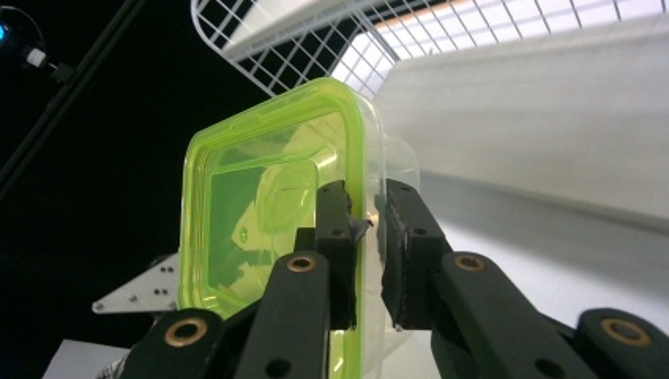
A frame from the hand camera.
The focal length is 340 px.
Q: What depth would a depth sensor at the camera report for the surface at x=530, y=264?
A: 235 mm
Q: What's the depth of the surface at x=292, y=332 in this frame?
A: 53 mm
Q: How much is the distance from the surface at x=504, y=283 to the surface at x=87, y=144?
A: 1220 mm
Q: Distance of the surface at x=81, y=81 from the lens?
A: 952 mm
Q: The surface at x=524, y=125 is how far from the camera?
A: 275 mm
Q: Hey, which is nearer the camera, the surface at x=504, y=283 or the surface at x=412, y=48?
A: the surface at x=504, y=283
